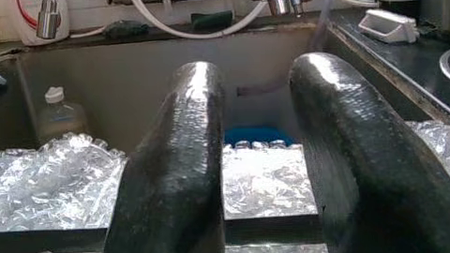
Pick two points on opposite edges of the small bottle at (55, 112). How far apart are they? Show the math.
True span: about 6.9 cm
Opposite edges: (39, 117), (81, 106)
Span in pixels = sqrt((81 - 39)^2 + (117 - 106)^2) = 43 px
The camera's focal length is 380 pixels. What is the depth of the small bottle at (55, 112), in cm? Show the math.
Depth = focal length * true span / span in pixels = 380 * 6.9 / 43 = 61.0 cm
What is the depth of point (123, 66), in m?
0.624
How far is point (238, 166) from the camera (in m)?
0.171
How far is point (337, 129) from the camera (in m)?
0.066
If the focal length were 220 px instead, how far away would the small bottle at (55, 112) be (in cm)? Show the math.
Depth = focal length * true span / span in pixels = 220 * 6.9 / 43 = 35.3 cm
